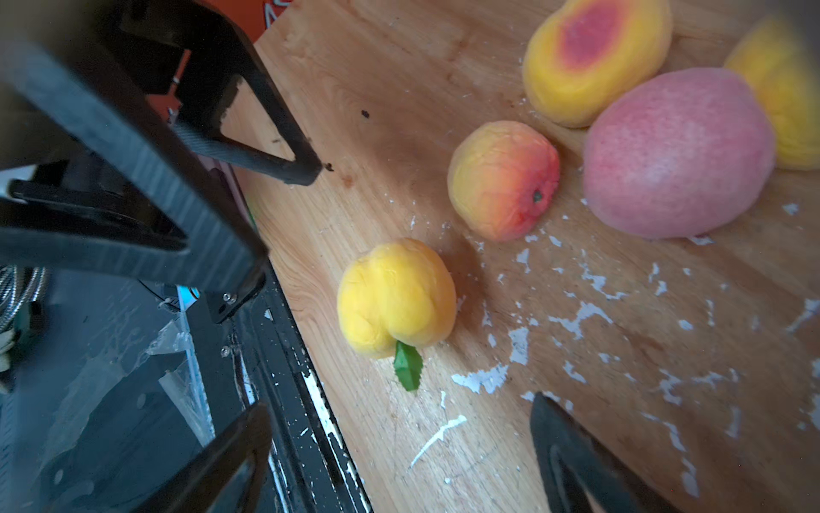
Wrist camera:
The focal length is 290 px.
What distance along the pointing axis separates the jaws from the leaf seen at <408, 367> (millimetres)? Approximately 60 millimetres
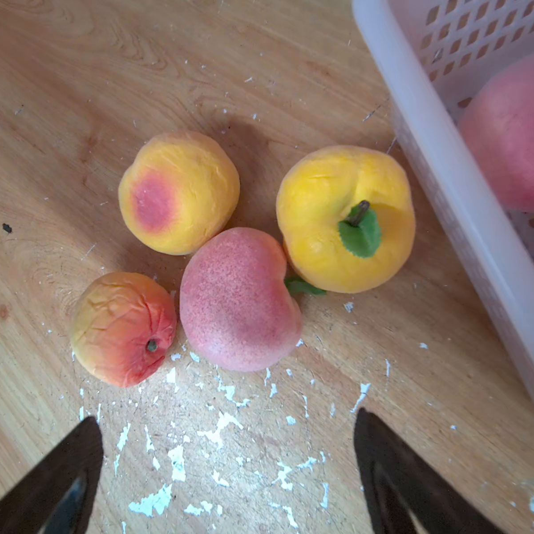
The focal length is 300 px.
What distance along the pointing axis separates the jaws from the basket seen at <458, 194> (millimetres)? Approximately 46 millimetres
